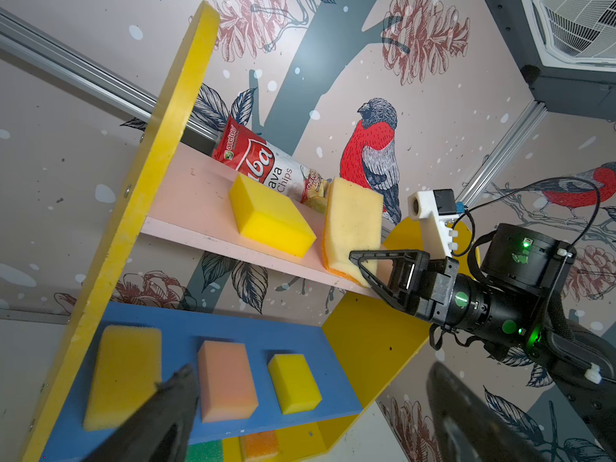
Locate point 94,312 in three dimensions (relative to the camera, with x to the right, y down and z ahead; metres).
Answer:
(-0.154, 0.055, 0.190)

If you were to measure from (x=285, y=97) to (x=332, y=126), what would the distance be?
12.1 centimetres

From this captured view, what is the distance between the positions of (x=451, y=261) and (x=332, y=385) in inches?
15.69

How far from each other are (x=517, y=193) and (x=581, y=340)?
2.014 feet

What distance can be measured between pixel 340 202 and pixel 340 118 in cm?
32.8

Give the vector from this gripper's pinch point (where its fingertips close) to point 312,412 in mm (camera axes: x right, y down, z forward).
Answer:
(8, 249, 367)

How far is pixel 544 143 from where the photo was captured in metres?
0.709

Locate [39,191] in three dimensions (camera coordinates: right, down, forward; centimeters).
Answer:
(-43.0, -6.0, 41.8)

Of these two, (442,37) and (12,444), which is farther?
(442,37)

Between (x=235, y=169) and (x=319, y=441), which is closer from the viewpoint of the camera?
(x=235, y=169)

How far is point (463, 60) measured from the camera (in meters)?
0.606

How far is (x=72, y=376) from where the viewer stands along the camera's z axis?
0.210m

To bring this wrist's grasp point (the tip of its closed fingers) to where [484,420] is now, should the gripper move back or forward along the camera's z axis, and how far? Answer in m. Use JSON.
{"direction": "back", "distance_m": 0.028}

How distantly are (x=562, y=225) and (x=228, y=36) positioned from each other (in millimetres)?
834

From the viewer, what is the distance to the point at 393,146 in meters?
0.653

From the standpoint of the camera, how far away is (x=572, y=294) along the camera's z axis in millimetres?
585

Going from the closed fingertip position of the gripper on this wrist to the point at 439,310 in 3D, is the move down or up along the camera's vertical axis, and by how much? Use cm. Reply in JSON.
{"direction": "down", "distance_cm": 2.5}

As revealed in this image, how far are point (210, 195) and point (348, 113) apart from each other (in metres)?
0.415

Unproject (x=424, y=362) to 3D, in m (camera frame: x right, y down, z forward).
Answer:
(0.358, 0.374, 0.799)

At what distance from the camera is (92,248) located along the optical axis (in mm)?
492

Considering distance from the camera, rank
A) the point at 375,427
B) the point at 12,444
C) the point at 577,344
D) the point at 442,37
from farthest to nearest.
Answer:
the point at 375,427 > the point at 442,37 > the point at 12,444 > the point at 577,344

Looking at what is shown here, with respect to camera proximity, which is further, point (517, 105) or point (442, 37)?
point (517, 105)

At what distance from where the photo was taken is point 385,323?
1.814 feet

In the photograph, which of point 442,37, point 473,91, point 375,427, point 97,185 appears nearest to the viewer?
point 97,185

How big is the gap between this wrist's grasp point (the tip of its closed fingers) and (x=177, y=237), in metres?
0.137

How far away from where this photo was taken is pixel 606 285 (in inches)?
21.58

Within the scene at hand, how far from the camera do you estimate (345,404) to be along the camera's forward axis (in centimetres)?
52.2
